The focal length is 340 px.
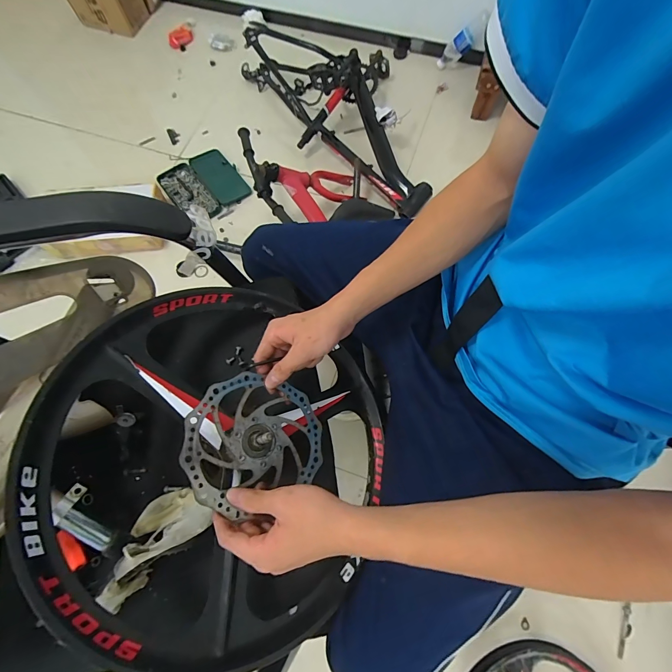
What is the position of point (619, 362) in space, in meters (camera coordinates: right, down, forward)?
(0.230, 0.022, 0.277)

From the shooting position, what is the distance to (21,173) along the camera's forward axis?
3.977 feet

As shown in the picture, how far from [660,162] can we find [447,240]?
0.640 ft

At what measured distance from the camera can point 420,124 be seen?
1263mm

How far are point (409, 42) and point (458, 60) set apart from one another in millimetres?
274

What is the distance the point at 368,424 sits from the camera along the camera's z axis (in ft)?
1.679

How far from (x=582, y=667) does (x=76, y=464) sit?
3.300 ft

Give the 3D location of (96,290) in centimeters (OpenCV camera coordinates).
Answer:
(-31.0, -5.8, 44.1)

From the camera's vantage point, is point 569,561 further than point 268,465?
No

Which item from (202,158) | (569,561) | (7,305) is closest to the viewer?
(569,561)

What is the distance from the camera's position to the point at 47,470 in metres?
0.321

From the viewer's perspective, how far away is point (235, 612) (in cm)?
36.0

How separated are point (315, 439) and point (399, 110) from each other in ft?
4.324

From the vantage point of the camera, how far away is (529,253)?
28.6cm

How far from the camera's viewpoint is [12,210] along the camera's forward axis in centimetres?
35.0

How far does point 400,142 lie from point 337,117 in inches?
10.83

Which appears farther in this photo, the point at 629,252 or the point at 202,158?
the point at 202,158

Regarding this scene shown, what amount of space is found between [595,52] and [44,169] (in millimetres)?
1600

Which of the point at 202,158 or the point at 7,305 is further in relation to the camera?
the point at 202,158

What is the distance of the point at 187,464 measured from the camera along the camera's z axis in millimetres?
334

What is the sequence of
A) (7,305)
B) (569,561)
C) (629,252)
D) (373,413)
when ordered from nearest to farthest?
1. (629,252)
2. (569,561)
3. (7,305)
4. (373,413)

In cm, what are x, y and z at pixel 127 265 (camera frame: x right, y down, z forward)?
(-29.0, -9.7, 47.6)

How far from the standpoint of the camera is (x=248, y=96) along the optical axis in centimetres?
132.8
